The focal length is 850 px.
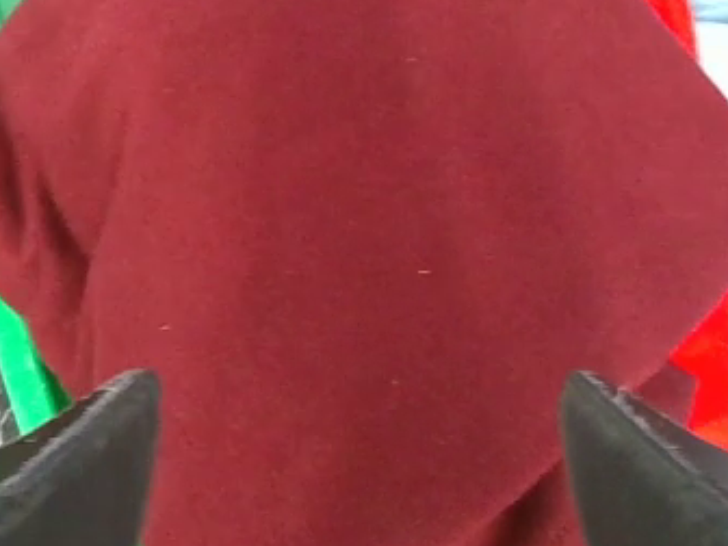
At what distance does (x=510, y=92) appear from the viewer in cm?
18.8

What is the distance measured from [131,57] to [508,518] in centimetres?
13.8

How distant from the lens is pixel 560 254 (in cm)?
18.2

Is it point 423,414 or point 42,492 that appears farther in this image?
point 423,414

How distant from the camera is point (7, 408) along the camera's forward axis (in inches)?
11.84

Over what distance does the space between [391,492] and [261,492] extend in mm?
27

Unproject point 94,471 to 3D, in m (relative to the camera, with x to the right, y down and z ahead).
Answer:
(-0.037, 0.027, 0.115)

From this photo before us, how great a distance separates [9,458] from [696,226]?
14.9cm

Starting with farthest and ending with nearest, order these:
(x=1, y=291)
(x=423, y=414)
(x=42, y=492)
(x=1, y=291) > (x=423, y=414) > (x=42, y=492)

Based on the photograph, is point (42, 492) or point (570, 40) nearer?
point (42, 492)

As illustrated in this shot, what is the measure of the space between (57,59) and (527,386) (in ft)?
0.466

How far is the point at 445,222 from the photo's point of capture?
18.2cm

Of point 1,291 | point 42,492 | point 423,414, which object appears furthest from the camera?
point 1,291

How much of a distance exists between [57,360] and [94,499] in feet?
0.399

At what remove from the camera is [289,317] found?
0.180m

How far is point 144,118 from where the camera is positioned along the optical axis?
19.8 centimetres

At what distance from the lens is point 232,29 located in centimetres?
19.4

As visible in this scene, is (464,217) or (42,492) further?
(464,217)

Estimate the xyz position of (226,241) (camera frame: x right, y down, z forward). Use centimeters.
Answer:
(-3.0, -0.7, 18.5)

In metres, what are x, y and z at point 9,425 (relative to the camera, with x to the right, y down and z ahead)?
(-0.126, 0.054, 0.301)

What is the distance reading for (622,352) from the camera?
18.1 centimetres

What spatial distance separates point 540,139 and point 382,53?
4.0 centimetres

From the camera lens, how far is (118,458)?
125 mm
